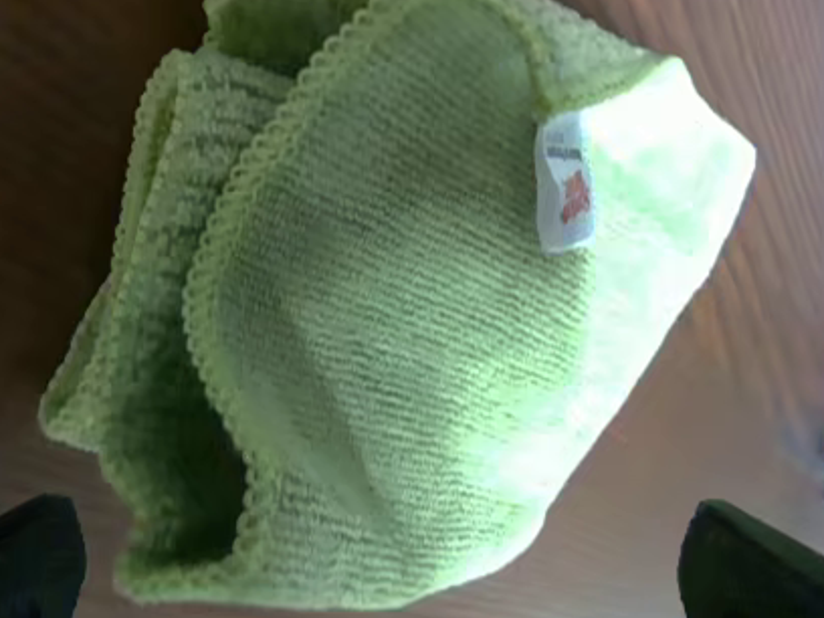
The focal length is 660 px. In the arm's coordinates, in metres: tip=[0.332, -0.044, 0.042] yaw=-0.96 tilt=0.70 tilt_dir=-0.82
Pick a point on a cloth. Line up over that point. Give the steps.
Cloth: pixel (340, 408)
Where the gripper would land: (341, 507)
Gap right in the picture ≈ 0.010 m
Gap up in the picture ≈ 0.008 m
Picture right, in the arm's axes = (cos(yaw), sin(yaw)) = (cos(-0.96), sin(-0.96)) = (0.574, -0.819)
Picture up, in the arm's axes = (-sin(yaw), cos(yaw)) = (0.819, 0.574)
Move = gap right × picture right + gap up × picture up = 0.010 × (0.574, -0.819) + 0.008 × (0.819, 0.574) = (0.012, -0.004) m
Target = tip + move = (0.332, -0.044) + (0.012, -0.004) = (0.344, -0.048) m
Length of the move = √(0.012² + (-0.004)²) = 0.013 m
Already lined up (within 0.02 m)? 0.013 < 0.02, so yes
